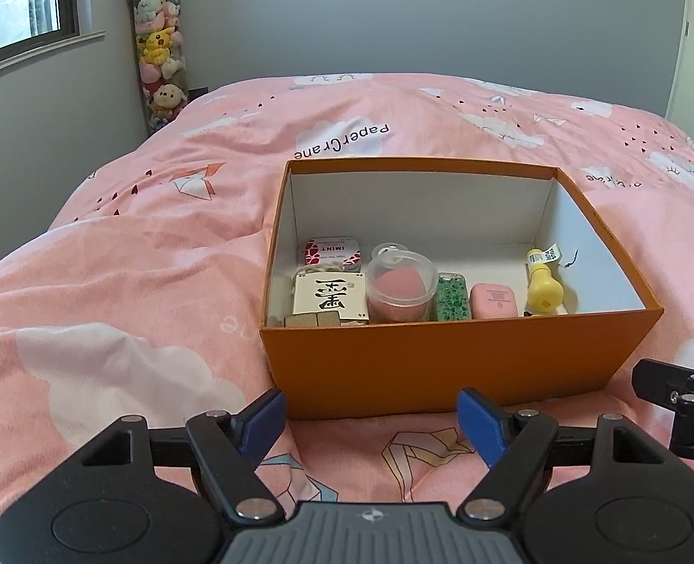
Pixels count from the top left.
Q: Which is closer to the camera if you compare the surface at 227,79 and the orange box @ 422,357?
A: the orange box @ 422,357
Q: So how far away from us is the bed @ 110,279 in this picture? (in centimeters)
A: approx. 27.8 centimetres
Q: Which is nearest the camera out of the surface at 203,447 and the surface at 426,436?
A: the surface at 203,447
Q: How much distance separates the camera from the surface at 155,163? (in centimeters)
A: approx. 59.7 centimetres
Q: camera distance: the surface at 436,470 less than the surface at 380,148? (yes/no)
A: yes
